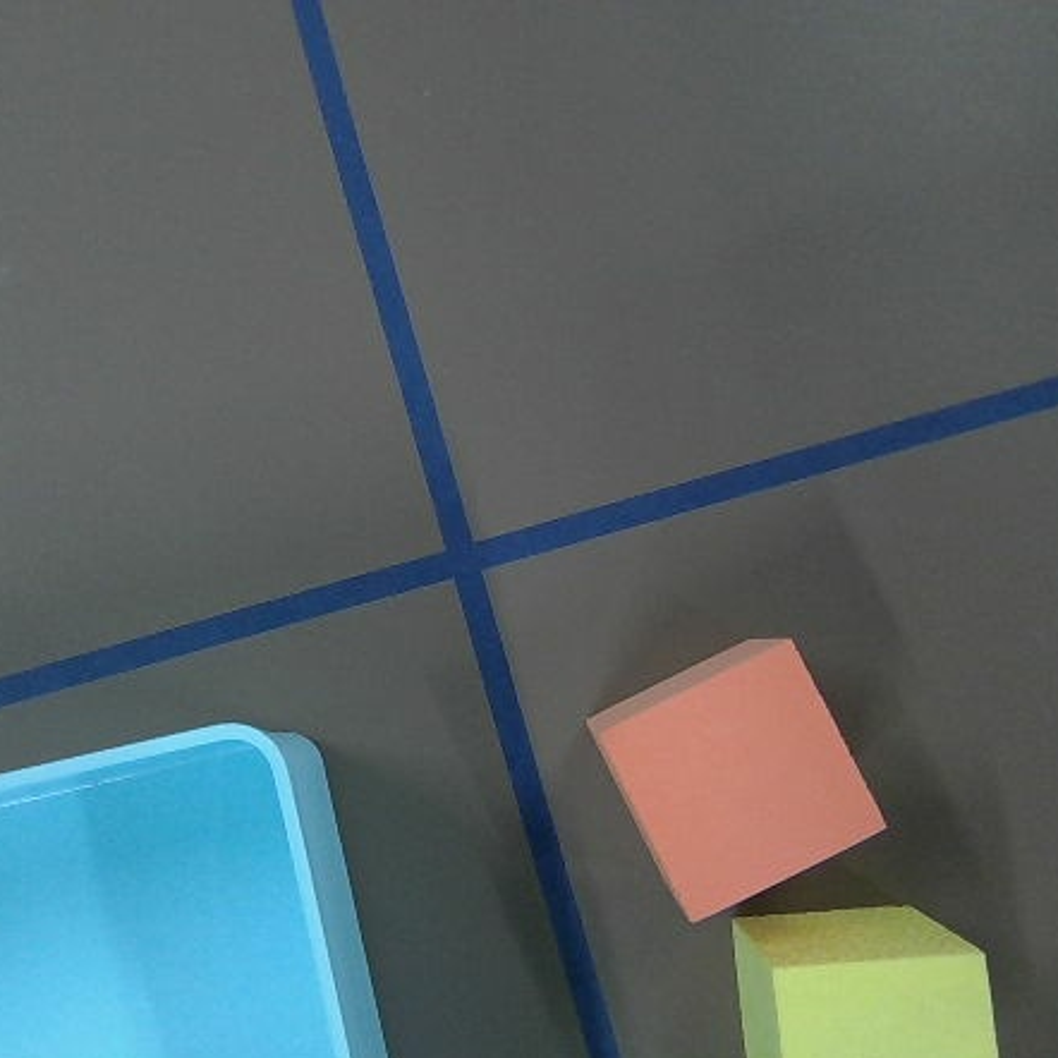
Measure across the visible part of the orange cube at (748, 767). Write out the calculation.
Actual size ≈ 6.3 cm
Edge pixels: (637, 823), (834, 725)
Size in the image = √((834 − 637)² + (823 − 725)²) = 220 px
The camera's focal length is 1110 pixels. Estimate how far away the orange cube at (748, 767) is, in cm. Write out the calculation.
Depth = focal length × actual size / size in the image = 1110 × 6.3 / 220 = 31.8 cm
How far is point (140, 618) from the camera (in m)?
0.39
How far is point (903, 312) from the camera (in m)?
0.38
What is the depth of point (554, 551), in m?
0.38
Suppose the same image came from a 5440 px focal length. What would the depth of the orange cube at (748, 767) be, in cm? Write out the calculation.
Depth = focal length × actual size / size in the image = 5440 × 6.3 / 220 = 155.8 cm
